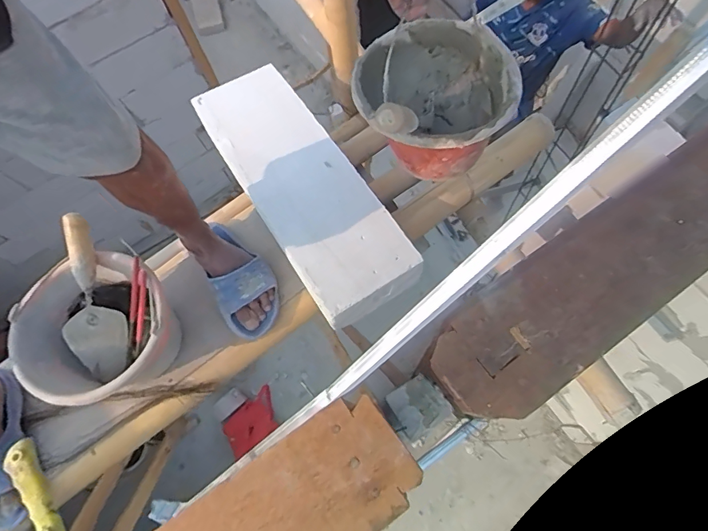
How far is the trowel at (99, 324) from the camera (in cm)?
72.4
